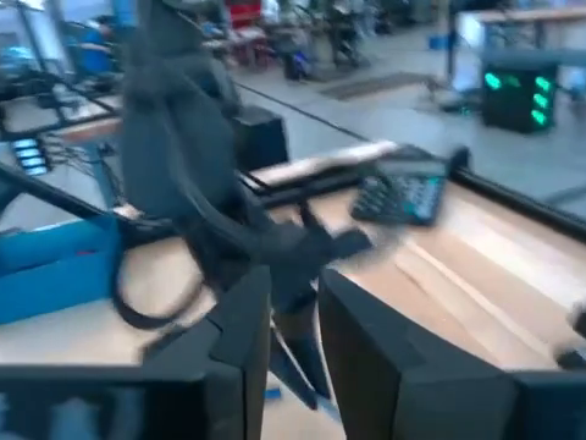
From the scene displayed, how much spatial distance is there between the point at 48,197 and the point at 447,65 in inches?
170.46

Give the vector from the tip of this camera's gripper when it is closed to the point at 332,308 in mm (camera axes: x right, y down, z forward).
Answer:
(8, 3, -18)

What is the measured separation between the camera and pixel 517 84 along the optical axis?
3.066m

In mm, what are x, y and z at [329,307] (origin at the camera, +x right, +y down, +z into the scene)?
(8, 21, 95)

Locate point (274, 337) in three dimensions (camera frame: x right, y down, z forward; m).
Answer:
(-0.013, 0.080, 0.269)

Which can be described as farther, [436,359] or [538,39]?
[538,39]

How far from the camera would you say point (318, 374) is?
27.7 cm

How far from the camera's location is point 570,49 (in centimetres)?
293.0

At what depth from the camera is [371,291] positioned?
17.22 inches

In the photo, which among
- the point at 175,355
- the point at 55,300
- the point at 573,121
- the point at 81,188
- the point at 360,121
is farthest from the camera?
the point at 360,121

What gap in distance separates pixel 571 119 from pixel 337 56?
9.747 ft

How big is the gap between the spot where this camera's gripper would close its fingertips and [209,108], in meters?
0.129

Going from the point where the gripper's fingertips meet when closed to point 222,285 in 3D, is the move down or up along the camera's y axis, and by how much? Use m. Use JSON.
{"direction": "down", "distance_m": 0.025}

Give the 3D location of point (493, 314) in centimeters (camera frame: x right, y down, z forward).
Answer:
(18.6, 8.8, 38.6)

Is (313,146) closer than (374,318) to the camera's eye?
No

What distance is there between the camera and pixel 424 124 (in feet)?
11.899

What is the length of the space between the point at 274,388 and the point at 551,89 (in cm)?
339.7

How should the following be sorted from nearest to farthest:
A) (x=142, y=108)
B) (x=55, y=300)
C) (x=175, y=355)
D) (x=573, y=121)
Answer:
(x=175, y=355) < (x=142, y=108) < (x=55, y=300) < (x=573, y=121)

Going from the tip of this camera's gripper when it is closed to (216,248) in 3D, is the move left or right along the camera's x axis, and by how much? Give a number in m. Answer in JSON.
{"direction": "left", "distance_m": 0.050}

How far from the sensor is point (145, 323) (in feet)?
1.408

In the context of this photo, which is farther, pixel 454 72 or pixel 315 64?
pixel 315 64

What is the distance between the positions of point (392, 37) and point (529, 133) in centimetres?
338.9

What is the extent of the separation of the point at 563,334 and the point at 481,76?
3458 mm

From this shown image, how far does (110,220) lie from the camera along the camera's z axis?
55.3cm

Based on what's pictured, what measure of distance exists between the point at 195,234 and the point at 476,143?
3210 millimetres

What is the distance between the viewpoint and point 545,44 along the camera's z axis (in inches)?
127.24

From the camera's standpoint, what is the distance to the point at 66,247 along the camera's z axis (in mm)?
539
